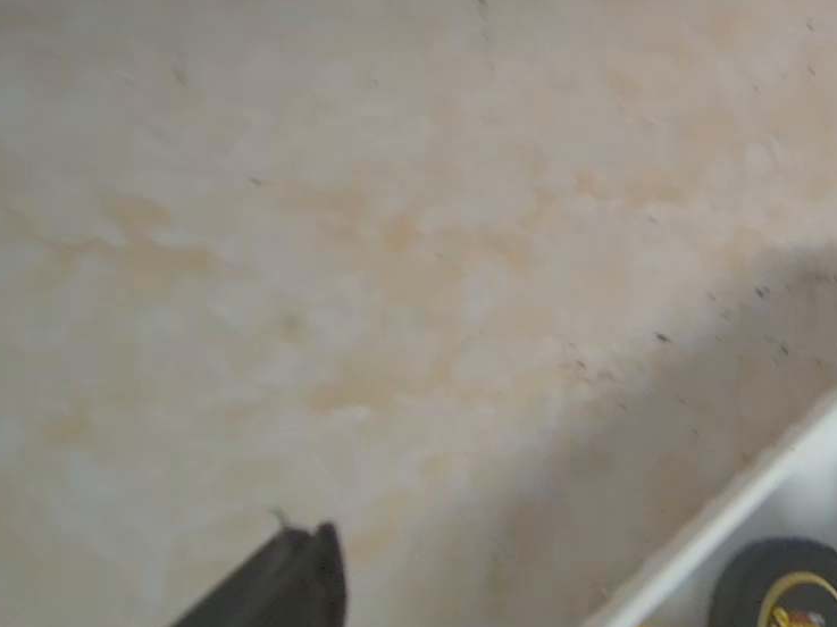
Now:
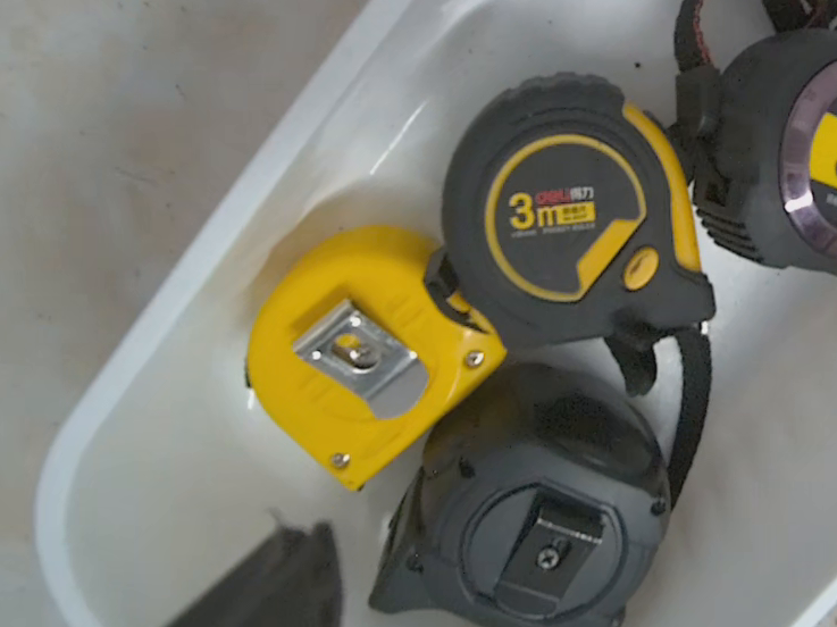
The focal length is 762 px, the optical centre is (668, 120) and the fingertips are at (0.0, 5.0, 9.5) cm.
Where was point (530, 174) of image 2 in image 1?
[789, 598]
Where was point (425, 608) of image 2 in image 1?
out of view
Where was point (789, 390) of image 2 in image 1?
out of view
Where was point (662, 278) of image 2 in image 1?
out of view
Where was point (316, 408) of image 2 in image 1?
out of view
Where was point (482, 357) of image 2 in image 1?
out of view
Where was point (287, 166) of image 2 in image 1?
[675, 575]
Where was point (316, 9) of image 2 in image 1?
[645, 460]
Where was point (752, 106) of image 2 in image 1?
out of view
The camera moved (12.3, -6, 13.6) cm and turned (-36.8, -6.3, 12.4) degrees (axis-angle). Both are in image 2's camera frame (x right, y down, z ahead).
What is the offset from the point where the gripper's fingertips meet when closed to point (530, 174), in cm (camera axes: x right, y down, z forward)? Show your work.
In image 1: (789, 598)
Lens distortion: small
Without the rotation = (789, 598) rotated by (36.8, 6.3, -12.4) degrees = (894, 25)
Parallax in x = 894 − 530 = 364 px
Pixels from centre = 894 − 668 = 226 px
Depth = (focal length × move right − pixels from centre × move ahead) / parallax = (762 × 12.3 − 226 × 13.6) / 364 = (9372.6 − 3073.6) / 364 = 6299 / 364 = 17.3 cm
Right of the camera = (x − centre x) × depth / focal length = (530 − 668) × 17.3 / 762 = -3.1 cm
Down from the camera = (y − centre y) × depth / focal length = (174 − 120) × 17.3 / 762 = 1.2 cm
Offset = (right, down, depth) − fingertips = (-3.1, 1.2, 17.3) − (0.0, 5.0, 9.5) = (-3.1, -3.8, 7.8) cm
Between the fingers? no
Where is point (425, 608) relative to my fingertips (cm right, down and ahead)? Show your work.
In image 1: out of view, so can't triangulate
Estimated depth ≈ 20.2 cm
Right of the camera ≈ -6.5 cm
Down from the camera ≈ 12.1 cm
Offset = (right, down, depth) − fingertips = (-6.5, 12.1, 20.2) − (0.0, 5.0, 9.5) = (-6.5, 7.1, 10.7) cm
Between the fingers? no
